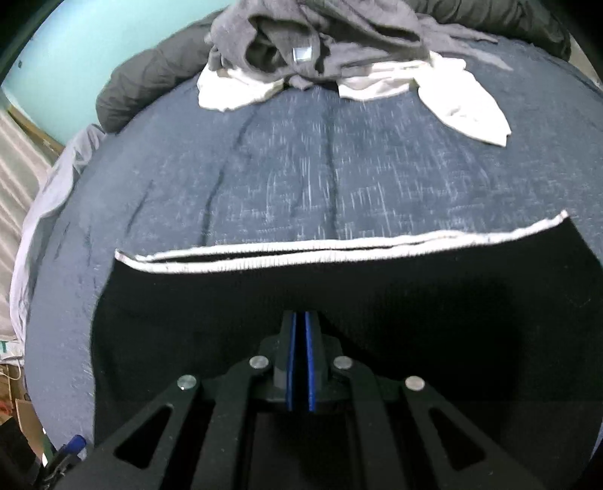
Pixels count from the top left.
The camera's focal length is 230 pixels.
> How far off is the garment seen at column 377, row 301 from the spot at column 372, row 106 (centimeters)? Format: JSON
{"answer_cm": 19.9}
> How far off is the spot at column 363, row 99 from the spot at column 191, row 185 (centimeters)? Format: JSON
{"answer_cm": 20.9}
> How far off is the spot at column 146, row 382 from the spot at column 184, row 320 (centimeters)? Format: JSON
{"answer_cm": 6.9}
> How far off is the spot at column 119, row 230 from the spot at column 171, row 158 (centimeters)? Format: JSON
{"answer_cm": 12.6}
